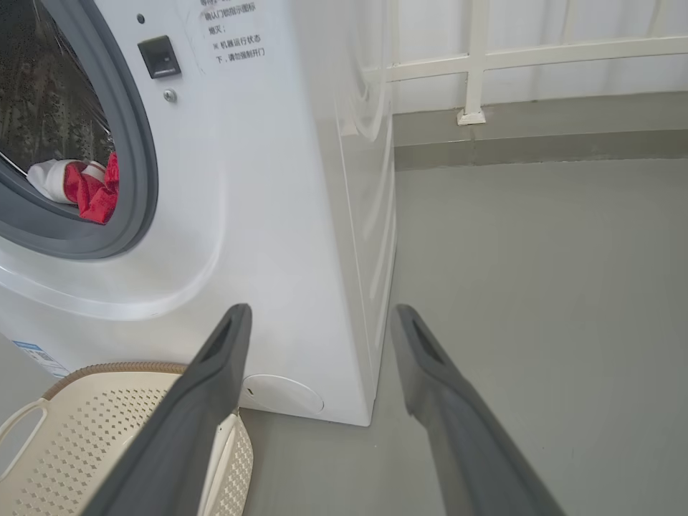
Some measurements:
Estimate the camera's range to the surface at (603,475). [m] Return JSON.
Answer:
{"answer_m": 0.392}
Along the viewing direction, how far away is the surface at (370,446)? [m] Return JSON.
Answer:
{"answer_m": 0.442}
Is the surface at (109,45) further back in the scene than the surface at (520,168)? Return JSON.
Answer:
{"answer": false}
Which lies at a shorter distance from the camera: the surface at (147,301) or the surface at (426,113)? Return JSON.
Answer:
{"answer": "surface at (147,301)"}
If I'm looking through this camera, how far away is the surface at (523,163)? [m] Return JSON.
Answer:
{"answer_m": 0.905}
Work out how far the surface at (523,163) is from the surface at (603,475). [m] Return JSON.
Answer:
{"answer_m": 0.714}
